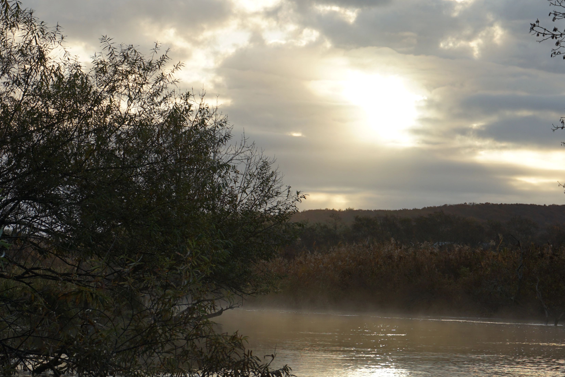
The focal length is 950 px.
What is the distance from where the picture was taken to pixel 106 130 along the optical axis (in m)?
16.1

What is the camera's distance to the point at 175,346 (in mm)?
12343

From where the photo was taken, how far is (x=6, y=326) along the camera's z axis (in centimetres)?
1238

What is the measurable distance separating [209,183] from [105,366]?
8082 millimetres

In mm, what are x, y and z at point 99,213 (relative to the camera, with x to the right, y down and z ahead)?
(-2911, 398, 15177)

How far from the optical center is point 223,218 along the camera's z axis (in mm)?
24892

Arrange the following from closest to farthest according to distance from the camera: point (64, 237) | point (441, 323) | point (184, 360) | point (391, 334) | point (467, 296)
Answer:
point (184, 360) < point (64, 237) < point (391, 334) < point (441, 323) < point (467, 296)

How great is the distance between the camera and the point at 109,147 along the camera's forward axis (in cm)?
1633

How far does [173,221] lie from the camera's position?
52.4ft

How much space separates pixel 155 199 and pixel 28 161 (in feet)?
7.13

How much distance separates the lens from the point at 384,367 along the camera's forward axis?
14.9 m

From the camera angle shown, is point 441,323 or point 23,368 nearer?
point 23,368

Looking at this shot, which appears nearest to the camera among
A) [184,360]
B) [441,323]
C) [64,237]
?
[184,360]

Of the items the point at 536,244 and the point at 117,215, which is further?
the point at 536,244

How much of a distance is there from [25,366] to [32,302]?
3.54 ft

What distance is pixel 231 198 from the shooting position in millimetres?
26996

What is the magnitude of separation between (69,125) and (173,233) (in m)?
2.49

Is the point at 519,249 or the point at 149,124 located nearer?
the point at 149,124

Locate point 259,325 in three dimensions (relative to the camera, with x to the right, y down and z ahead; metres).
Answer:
(-0.65, 3.79, 26.68)

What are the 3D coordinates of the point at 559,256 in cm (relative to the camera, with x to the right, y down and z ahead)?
(902, 220, 3113)

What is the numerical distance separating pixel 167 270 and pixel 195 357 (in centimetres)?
145

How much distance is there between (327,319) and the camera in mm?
29706

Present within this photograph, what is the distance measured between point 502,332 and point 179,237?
11411 millimetres
